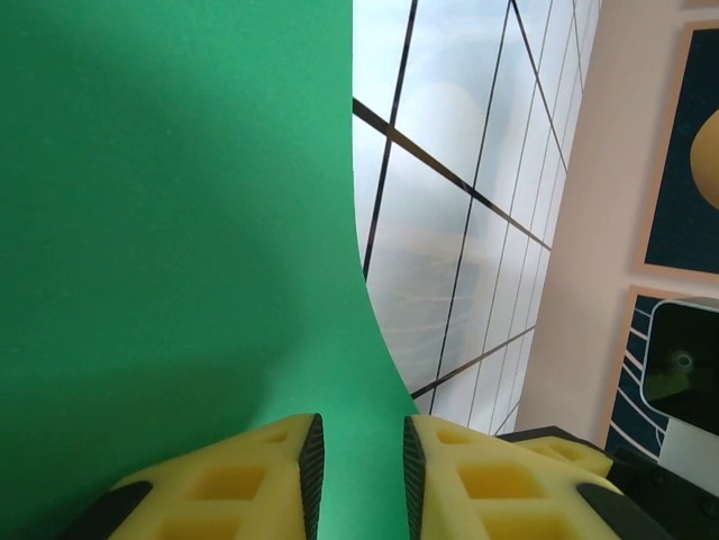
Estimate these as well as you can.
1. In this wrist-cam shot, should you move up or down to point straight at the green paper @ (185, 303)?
Needs to go up.
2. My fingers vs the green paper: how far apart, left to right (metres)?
0.032 m left, approximately.
